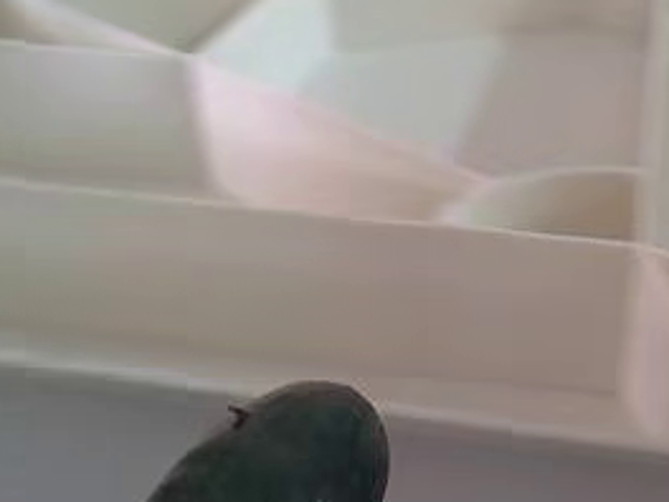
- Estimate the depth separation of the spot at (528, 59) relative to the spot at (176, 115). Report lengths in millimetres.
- It's 65 millimeters deeper.
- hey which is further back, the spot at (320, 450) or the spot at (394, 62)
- It would be the spot at (394, 62).
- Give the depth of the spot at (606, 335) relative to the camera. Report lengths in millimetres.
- The camera is 151 millimeters from the spot at (606, 335).
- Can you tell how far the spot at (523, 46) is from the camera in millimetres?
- Maybe 318 millimeters.
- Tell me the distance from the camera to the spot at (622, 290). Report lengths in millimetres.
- Around 147 millimeters.
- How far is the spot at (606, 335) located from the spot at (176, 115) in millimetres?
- Looks like 127 millimeters.
